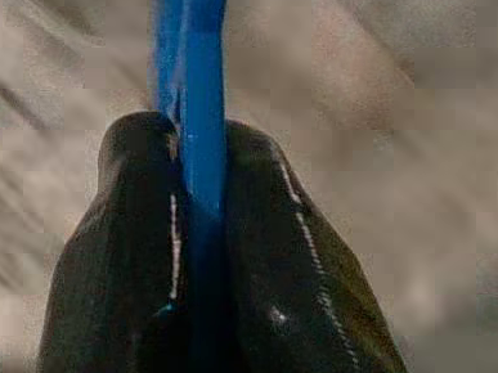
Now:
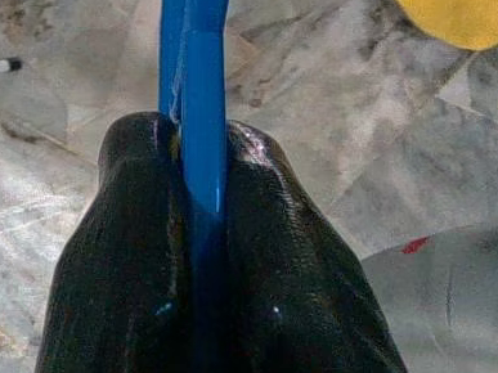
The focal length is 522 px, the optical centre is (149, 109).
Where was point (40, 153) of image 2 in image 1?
hidden
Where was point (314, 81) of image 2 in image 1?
[473, 144]
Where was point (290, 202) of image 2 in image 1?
on the gripper
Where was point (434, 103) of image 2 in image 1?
out of view
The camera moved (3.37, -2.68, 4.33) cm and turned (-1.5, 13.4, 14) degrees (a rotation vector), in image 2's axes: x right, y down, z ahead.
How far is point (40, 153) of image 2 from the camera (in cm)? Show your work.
Same point in image 1: hidden, so can't triangulate
Estimated depth ~ 92.9 cm
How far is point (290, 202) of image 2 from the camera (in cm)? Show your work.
Same point in image 1: it moves with the camera, so can't triangulate
Estimated depth ~ 6.7 cm
